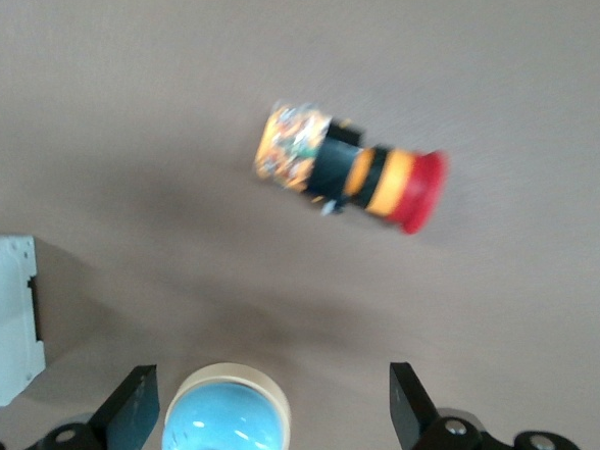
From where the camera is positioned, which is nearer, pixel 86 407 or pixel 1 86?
pixel 1 86

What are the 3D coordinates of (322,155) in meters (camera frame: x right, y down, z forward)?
(0.009, -0.028, 0.161)

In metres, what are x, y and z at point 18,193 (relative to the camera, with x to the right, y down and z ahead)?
(-0.140, -0.016, 0.195)

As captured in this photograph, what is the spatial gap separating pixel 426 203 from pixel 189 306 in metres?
0.127

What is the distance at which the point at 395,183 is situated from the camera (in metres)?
0.162

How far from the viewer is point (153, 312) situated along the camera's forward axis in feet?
0.667

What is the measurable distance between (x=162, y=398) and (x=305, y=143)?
0.511 feet

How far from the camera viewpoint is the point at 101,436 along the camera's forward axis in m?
0.111

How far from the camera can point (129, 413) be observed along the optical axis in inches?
4.88

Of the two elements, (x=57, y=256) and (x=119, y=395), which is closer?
(x=119, y=395)

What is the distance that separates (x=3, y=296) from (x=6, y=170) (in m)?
0.062

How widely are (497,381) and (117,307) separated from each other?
20.2cm

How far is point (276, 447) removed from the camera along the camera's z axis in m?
0.187

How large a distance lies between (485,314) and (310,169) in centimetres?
12.0

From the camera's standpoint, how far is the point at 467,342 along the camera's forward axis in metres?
0.203

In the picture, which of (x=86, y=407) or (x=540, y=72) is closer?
(x=540, y=72)

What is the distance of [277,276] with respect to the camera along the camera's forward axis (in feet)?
0.654

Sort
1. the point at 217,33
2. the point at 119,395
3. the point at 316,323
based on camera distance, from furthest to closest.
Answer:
the point at 316,323 → the point at 217,33 → the point at 119,395

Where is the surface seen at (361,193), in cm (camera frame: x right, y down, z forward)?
(2.6, -1.3, 16.7)

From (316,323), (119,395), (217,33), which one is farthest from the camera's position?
(316,323)

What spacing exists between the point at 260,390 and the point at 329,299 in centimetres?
5.7

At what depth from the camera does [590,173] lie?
0.190m

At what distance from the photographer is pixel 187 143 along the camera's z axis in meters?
0.190
